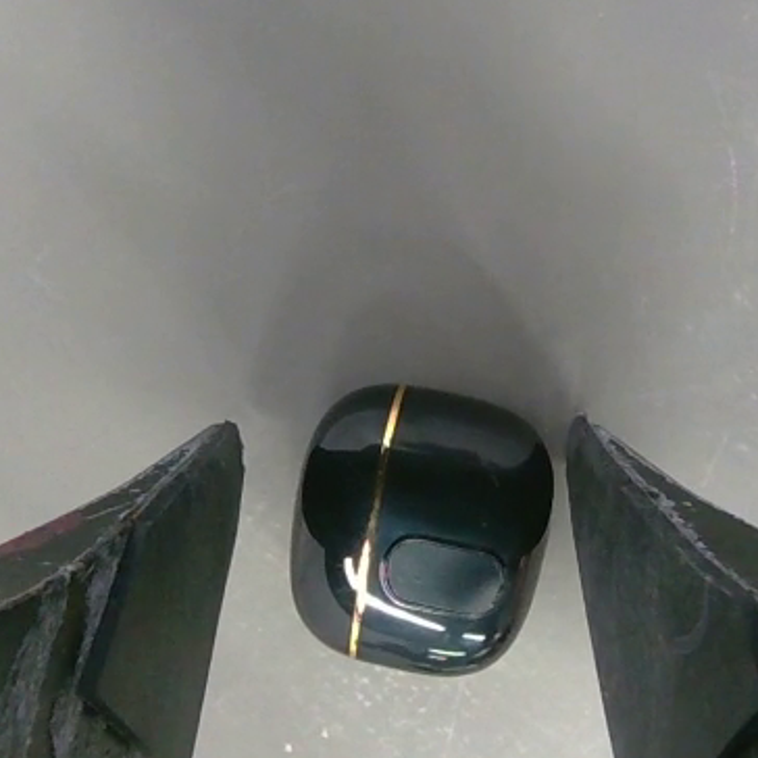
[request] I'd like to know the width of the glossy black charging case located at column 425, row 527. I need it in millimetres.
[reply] 43 mm
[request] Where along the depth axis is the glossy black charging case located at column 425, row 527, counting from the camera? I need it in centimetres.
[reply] 13.4 cm
